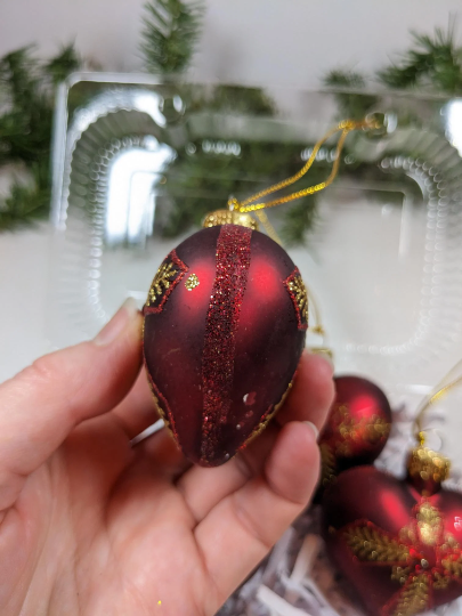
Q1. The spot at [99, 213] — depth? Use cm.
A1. 29.6 centimetres

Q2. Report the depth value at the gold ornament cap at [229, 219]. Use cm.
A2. 20.1 centimetres

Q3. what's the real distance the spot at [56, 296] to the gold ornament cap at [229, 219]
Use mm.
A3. 120 millimetres

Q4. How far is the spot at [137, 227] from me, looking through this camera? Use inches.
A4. 11.7 inches

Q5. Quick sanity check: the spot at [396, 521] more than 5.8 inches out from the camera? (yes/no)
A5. yes

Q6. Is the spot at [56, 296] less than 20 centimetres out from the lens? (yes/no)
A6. no

